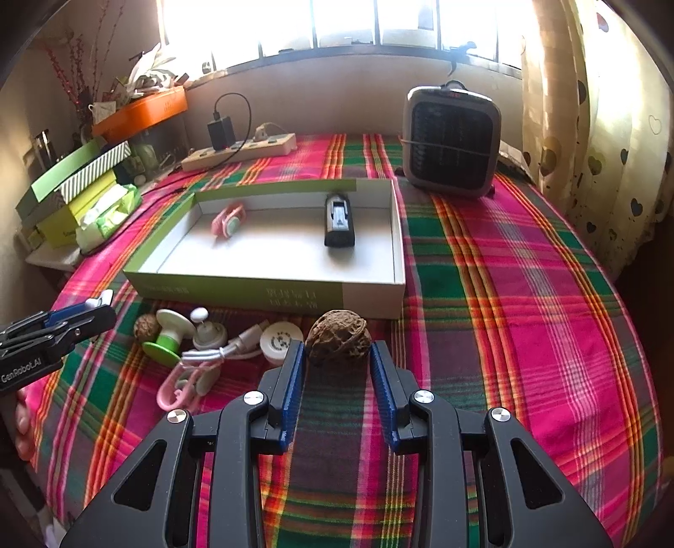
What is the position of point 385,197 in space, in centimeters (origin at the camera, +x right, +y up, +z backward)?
(5.3, 8.9, -26.0)

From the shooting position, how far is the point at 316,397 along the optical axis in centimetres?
14.1

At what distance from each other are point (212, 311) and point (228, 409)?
13.6 cm

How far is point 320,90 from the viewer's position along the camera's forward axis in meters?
0.472

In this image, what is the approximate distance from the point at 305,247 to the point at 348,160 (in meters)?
0.234

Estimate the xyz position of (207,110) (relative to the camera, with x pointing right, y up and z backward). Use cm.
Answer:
(-34.0, 45.6, -51.7)

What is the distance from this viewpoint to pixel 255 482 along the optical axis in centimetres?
5.0

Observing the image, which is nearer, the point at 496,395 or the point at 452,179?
the point at 496,395

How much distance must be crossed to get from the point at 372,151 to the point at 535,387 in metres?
0.427

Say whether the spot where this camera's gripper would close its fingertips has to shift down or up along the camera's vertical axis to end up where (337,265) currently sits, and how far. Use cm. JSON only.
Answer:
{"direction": "up", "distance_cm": 5.0}

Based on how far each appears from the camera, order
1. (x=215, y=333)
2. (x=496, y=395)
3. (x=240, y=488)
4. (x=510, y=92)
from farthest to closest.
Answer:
1. (x=510, y=92)
2. (x=215, y=333)
3. (x=496, y=395)
4. (x=240, y=488)

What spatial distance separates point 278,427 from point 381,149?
18.39 inches

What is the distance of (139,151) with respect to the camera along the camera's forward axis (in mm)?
437

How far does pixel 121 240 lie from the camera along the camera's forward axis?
298 mm

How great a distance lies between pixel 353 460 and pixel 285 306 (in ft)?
0.362

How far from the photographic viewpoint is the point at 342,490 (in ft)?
0.333

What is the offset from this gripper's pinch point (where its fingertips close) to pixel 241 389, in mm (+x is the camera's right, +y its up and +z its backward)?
(-60, -30, -16)

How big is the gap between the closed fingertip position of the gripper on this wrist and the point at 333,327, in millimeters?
25

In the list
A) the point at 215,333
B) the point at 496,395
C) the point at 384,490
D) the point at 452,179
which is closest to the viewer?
the point at 384,490

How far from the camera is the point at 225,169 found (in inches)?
16.89

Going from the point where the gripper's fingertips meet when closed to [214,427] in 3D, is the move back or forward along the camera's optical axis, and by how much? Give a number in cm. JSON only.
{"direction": "back", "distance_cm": 6.3}

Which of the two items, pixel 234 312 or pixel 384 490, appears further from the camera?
pixel 234 312

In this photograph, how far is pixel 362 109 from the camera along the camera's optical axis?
1.608 ft

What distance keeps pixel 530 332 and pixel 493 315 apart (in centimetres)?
3.4

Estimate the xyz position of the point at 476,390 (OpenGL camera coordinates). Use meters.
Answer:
(0.086, -0.066, -0.132)

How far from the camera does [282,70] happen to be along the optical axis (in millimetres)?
445

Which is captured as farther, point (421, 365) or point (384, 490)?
point (421, 365)
